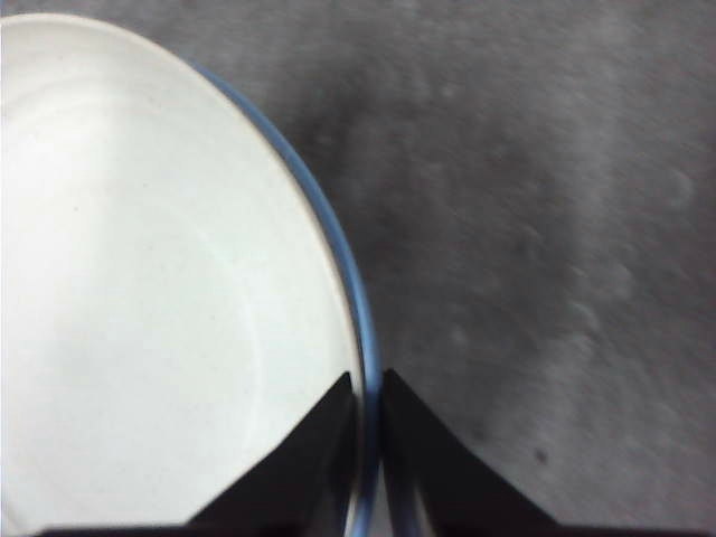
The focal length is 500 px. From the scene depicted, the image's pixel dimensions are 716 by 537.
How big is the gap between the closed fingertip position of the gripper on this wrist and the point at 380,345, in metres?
0.112

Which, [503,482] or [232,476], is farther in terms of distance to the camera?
[232,476]

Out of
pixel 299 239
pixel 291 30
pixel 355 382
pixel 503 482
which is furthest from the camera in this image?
pixel 291 30

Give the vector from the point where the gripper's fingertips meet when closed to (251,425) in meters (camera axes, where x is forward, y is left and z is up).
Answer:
(0.026, 0.035, -0.017)

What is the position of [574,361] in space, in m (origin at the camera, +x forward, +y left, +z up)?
(0.200, -0.082, -0.038)

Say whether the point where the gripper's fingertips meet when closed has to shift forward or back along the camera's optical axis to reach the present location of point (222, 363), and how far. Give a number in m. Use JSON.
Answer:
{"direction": "forward", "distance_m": 0.029}

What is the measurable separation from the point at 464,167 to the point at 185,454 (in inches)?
6.62

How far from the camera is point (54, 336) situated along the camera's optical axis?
6.71 inches

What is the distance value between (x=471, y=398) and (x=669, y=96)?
0.150 meters

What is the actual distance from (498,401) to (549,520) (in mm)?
145

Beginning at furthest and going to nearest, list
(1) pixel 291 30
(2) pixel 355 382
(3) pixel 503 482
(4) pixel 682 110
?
(1) pixel 291 30, (4) pixel 682 110, (2) pixel 355 382, (3) pixel 503 482

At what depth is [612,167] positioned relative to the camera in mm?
212

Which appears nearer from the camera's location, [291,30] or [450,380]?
[450,380]

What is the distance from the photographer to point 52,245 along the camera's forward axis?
168 mm

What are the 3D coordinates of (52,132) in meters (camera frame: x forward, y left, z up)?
(0.164, 0.102, 0.044)

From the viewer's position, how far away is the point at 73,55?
15.2 cm

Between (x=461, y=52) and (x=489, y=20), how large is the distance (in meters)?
0.020

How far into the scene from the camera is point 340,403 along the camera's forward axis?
103mm

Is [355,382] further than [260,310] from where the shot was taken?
No

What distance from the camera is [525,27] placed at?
0.796 feet

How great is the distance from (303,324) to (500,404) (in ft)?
0.350

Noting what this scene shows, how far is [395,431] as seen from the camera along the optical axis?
0.095m

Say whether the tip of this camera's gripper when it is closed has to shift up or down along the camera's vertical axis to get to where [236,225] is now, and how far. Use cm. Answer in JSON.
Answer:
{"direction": "up", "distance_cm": 4.2}

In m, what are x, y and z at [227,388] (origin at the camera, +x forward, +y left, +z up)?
(0.152, 0.042, -0.037)

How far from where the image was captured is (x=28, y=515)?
6.93 inches

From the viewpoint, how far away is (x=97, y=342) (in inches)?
6.52

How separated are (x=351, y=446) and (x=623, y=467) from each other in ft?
0.431
